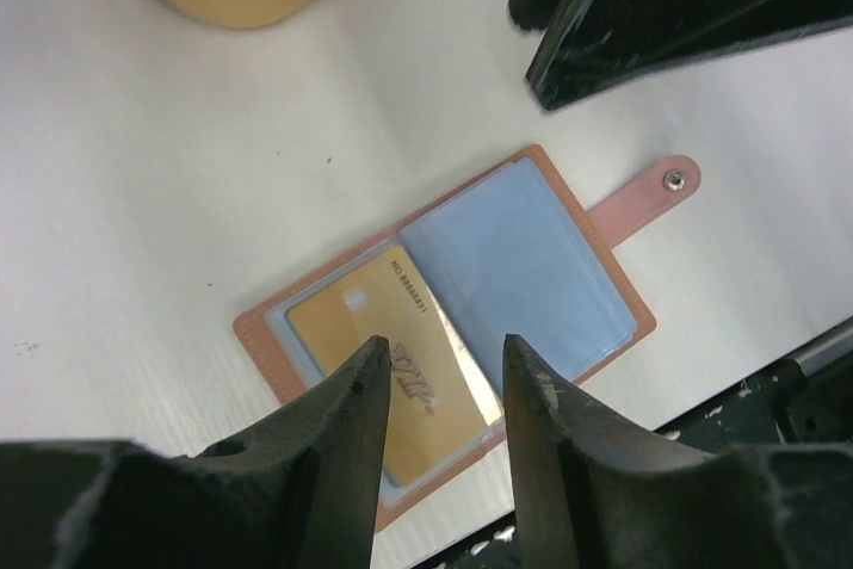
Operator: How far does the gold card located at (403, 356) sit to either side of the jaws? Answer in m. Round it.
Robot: Left: 0.02 m.
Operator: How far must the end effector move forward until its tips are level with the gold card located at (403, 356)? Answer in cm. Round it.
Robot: 3 cm.
